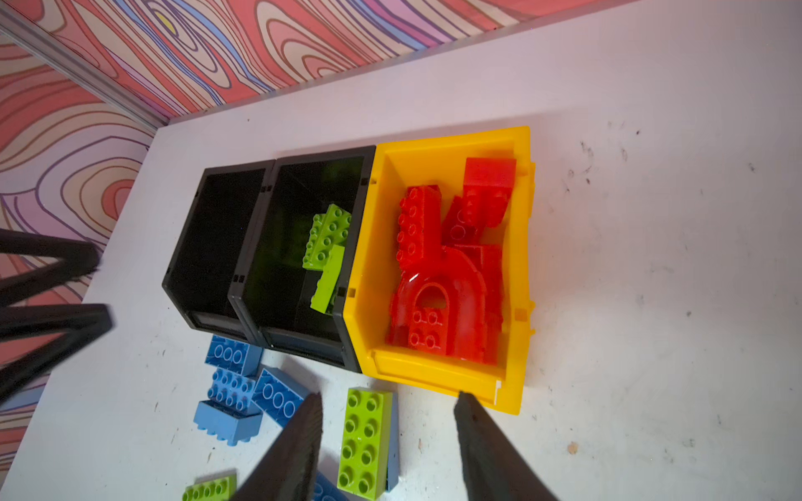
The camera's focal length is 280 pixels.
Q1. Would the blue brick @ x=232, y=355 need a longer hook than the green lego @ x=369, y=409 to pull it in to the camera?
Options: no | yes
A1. yes

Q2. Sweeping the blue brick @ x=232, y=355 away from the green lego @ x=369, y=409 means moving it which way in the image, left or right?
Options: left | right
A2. left

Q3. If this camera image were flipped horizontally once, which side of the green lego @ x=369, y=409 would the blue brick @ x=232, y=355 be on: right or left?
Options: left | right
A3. right

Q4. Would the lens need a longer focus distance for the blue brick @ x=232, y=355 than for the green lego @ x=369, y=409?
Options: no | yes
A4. yes

